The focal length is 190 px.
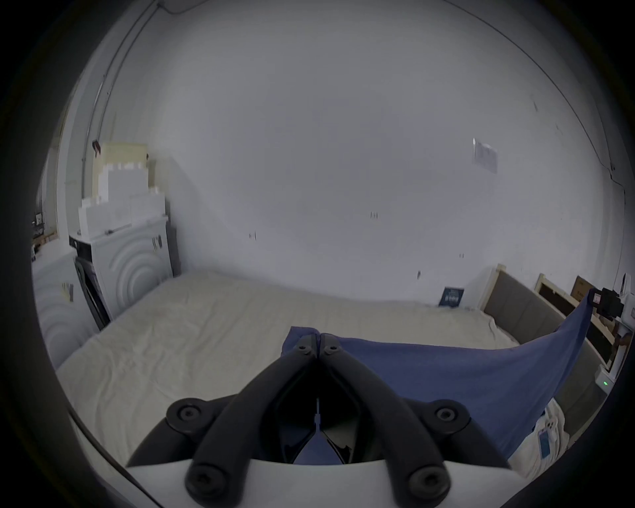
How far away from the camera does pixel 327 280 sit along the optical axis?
1.056 metres

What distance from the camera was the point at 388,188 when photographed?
866 millimetres

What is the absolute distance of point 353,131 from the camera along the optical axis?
0.788 metres

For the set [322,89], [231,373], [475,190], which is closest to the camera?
[231,373]

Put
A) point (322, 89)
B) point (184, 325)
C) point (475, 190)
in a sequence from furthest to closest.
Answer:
1. point (475, 190)
2. point (322, 89)
3. point (184, 325)

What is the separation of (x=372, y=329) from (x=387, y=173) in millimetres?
754

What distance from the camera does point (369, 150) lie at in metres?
0.813

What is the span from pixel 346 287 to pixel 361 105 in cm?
100.2

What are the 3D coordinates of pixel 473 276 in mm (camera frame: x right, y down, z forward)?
(1023, 148, 956)

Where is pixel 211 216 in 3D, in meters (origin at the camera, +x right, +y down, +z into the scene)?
(-0.654, -0.234, 1.014)

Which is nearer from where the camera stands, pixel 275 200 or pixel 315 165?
pixel 315 165

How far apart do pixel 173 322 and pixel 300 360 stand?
0.819 meters

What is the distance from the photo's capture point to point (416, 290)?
1.022 m

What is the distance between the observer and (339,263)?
3.340ft

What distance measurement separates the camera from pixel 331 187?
89.6cm

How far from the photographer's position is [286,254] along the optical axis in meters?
1.034

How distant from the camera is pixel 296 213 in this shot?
3.139ft

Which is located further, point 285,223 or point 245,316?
point 285,223

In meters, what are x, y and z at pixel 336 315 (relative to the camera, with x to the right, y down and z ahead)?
(0.088, 0.291, 0.859)

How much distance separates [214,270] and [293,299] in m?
0.605

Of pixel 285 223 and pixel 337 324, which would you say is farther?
pixel 285 223

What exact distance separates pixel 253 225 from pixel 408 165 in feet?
2.932

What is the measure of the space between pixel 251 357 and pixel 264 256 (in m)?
0.612
